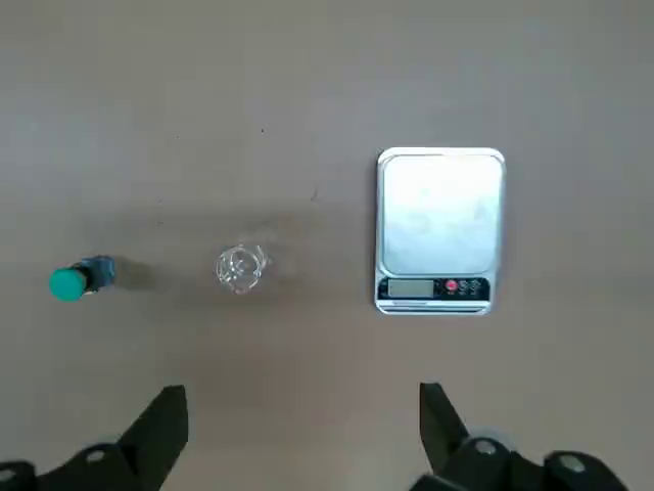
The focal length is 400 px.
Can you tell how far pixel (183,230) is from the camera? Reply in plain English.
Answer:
That's 499 mm.
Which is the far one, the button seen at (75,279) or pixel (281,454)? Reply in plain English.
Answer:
Pixel (281,454) sits farther back.
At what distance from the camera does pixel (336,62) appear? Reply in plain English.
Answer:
Its depth is about 457 mm.
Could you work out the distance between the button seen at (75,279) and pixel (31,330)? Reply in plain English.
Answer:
I'd say 174 mm.
